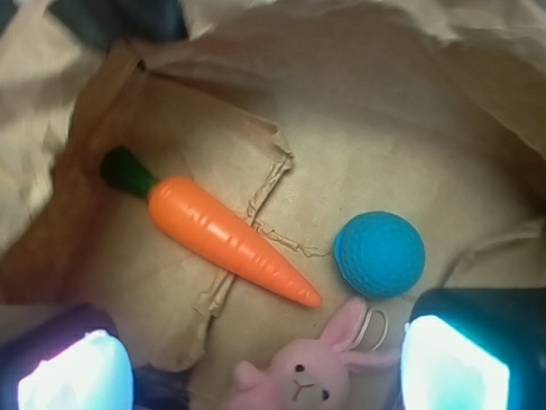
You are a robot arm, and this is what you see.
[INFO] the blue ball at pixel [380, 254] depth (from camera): 16.8 cm.
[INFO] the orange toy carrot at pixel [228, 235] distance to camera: 17.1 cm.
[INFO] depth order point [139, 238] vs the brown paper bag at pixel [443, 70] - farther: Point [139, 238].
